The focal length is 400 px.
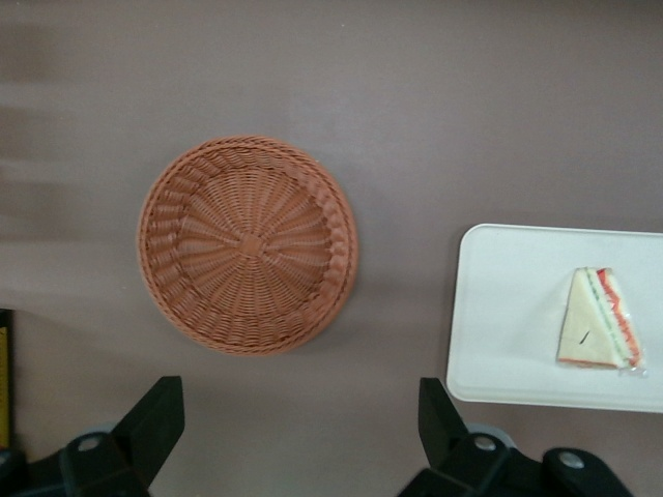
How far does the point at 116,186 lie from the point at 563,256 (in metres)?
0.649

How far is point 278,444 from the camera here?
627 mm

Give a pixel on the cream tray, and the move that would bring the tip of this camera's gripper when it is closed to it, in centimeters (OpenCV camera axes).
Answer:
(508, 311), offset (26.5, 3.1, 42.0)

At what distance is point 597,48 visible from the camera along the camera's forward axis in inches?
21.00

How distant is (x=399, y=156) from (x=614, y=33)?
323 mm

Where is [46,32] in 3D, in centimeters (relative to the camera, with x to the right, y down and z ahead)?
(-39.7, -30.5, 55.2)

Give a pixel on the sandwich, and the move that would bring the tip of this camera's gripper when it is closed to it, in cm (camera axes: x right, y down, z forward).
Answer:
(598, 334), offset (39.8, 6.6, 42.1)

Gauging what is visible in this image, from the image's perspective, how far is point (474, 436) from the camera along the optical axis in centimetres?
10.6

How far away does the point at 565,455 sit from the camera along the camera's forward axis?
96mm

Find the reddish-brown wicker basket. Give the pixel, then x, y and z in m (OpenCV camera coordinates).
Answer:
(249, 244), at (-0.121, -0.013, 0.569)

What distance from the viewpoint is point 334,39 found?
1.777ft

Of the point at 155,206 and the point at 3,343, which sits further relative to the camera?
the point at 3,343

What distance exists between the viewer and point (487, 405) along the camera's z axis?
0.607m

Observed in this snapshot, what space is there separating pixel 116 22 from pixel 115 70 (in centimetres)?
6.3

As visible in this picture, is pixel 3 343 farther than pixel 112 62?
Yes

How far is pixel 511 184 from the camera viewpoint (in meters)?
0.561

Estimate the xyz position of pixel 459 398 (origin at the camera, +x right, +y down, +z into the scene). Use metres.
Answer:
(0.189, 0.218, 0.604)

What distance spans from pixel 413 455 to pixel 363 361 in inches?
6.77

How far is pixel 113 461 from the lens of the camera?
97mm
